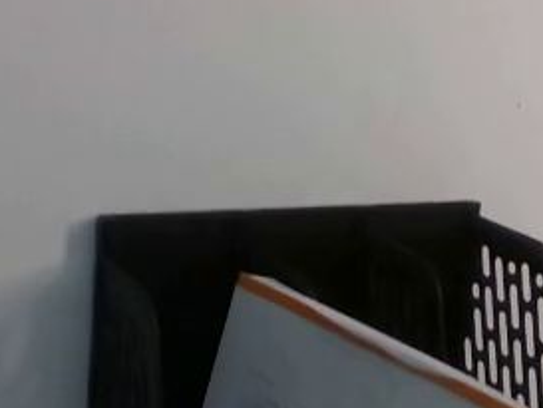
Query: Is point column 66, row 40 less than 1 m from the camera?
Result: Yes
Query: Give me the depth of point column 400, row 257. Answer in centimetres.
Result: 69.5 cm
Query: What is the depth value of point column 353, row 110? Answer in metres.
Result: 0.708 m
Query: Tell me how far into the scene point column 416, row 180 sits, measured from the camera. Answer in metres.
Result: 0.744 m
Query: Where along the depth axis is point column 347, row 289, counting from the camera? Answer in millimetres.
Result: 725 mm
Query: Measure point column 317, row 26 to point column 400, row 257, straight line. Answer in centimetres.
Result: 13.9 cm
